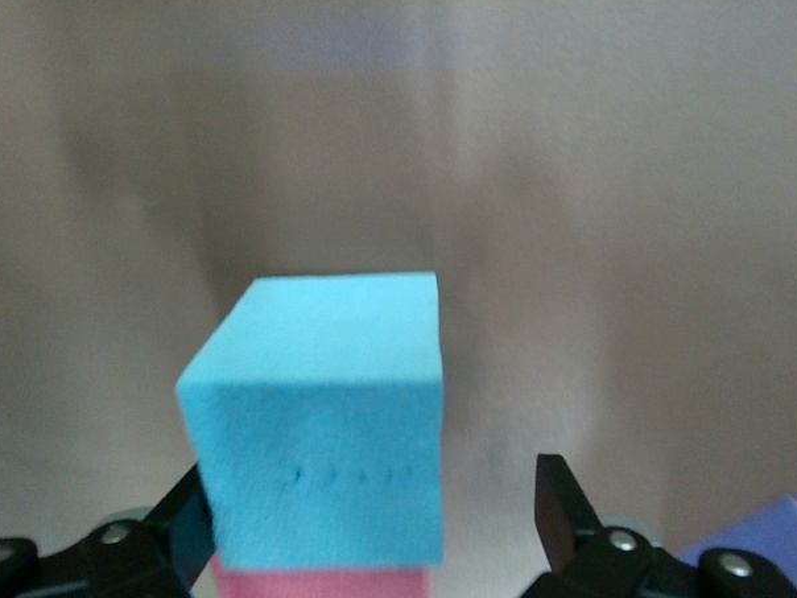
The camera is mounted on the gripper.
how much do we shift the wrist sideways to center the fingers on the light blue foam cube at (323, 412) Left: 10 millimetres.
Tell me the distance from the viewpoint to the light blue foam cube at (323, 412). ~109 millimetres.
